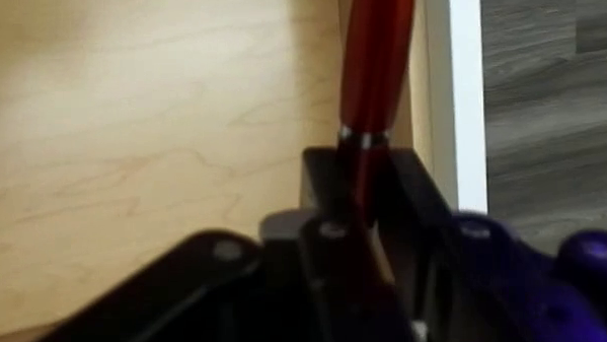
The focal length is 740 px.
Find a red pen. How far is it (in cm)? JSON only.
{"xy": [376, 51], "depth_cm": 14.8}
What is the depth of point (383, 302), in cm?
10.0
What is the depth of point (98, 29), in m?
0.436
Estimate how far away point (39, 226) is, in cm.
44.6
